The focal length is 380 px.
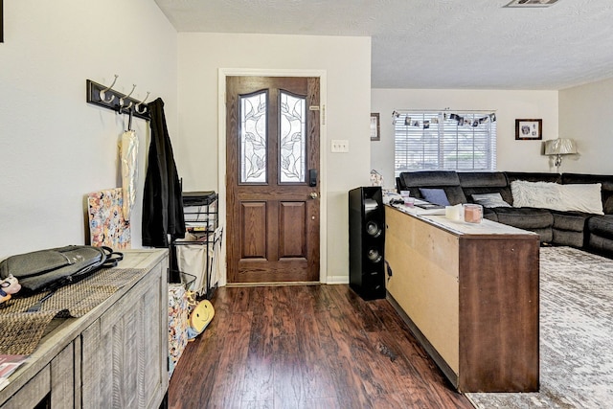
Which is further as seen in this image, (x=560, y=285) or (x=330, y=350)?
(x=560, y=285)

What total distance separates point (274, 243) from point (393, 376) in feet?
6.18

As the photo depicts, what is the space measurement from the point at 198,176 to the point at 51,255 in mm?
2395

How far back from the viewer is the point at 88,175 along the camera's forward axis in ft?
6.16

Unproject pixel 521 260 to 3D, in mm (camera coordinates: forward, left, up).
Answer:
(1839, -1029, -266)

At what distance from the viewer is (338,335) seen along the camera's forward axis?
2547 mm

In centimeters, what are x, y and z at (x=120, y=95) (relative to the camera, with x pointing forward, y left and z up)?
(219, 106, 62)

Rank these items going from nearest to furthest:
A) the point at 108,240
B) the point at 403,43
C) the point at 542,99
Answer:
1. the point at 108,240
2. the point at 403,43
3. the point at 542,99

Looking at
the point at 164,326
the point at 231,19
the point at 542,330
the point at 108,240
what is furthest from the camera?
the point at 231,19

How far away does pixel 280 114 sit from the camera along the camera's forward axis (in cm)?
361

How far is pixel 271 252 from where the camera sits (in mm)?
3672

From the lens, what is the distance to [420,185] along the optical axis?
541 centimetres

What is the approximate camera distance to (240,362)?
219 centimetres

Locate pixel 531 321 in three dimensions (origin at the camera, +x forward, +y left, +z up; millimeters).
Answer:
(1854, -1084, -564)

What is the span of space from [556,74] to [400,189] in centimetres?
246

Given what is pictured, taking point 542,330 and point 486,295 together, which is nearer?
point 486,295

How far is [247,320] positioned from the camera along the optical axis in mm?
2805

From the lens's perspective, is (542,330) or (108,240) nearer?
(108,240)

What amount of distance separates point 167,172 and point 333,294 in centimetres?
174

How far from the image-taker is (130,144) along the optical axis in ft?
7.30

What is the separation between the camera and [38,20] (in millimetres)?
1459

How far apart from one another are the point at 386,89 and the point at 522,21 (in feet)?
9.13

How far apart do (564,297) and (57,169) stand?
145 inches
